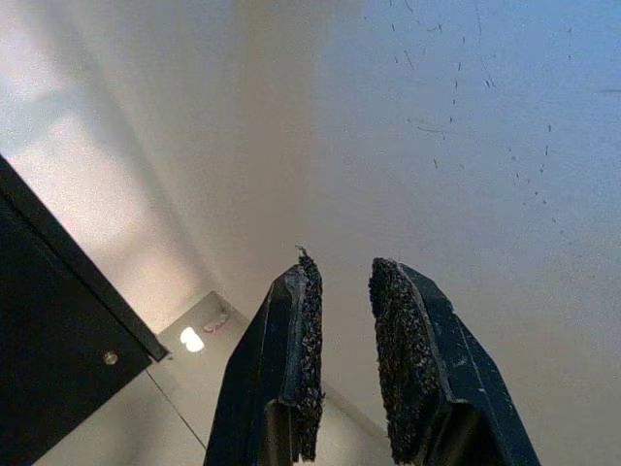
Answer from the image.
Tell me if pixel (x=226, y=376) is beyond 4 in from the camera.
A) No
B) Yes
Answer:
A) No
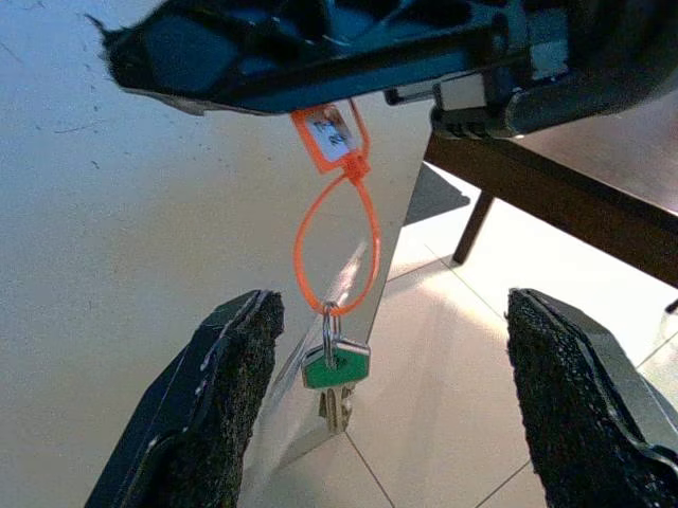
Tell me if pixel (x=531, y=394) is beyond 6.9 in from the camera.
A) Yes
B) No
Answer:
B) No
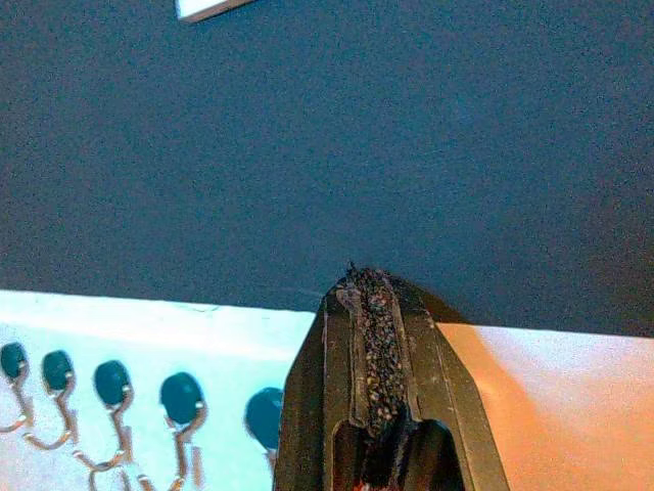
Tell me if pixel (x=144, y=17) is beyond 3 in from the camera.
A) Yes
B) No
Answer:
A) Yes
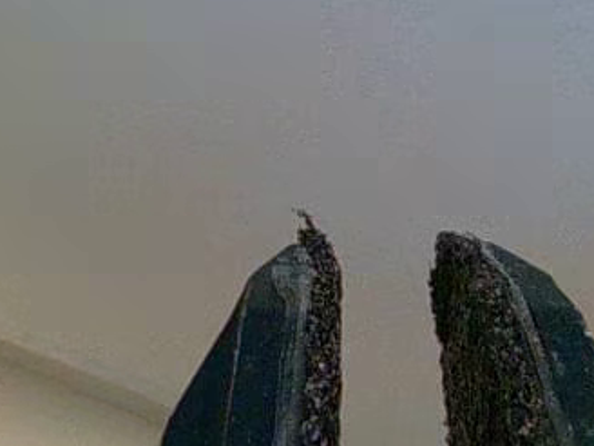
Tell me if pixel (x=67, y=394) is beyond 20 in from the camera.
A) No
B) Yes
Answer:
B) Yes
